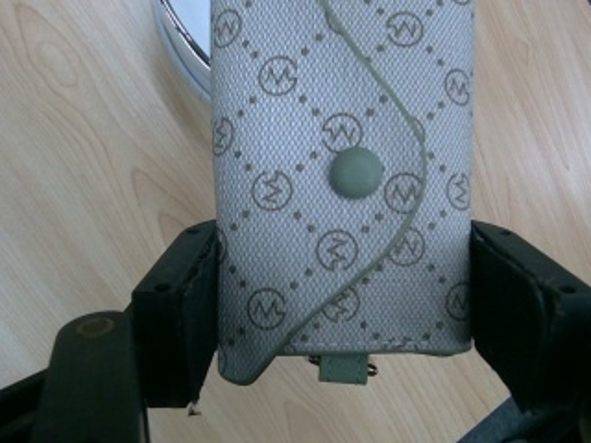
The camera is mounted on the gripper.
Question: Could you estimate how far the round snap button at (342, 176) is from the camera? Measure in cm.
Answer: about 7.2 cm

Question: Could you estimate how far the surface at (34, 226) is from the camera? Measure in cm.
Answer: about 21.7 cm

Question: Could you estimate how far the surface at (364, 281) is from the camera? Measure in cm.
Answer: about 7.5 cm

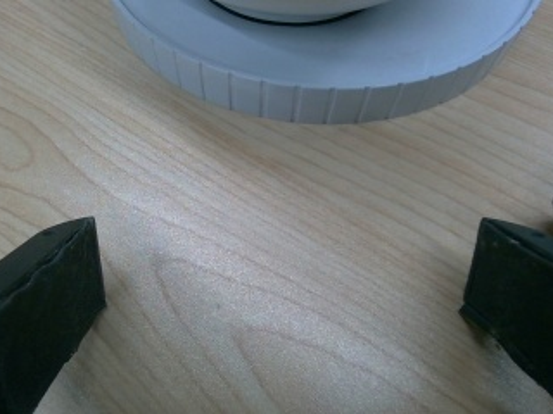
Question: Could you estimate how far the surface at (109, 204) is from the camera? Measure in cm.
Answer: about 10.4 cm

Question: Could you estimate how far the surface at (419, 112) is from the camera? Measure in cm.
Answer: about 12.5 cm

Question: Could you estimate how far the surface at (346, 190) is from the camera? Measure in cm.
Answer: about 11.0 cm

